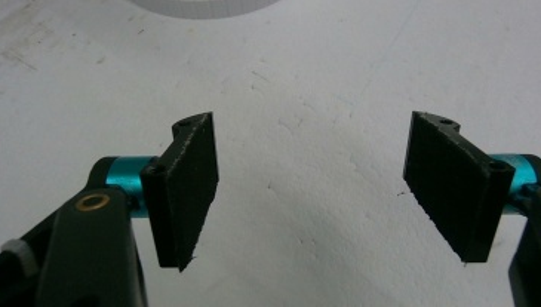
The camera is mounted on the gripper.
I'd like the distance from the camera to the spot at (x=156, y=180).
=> Depth: 7.5 cm.
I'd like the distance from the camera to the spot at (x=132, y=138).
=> Depth: 18.6 cm.
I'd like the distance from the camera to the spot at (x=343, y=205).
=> Depth: 16.4 cm.
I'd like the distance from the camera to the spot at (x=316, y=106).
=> Depth: 18.9 cm.
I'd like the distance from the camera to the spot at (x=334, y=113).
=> Depth: 18.6 cm.
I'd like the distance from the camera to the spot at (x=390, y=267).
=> Depth: 15.0 cm.
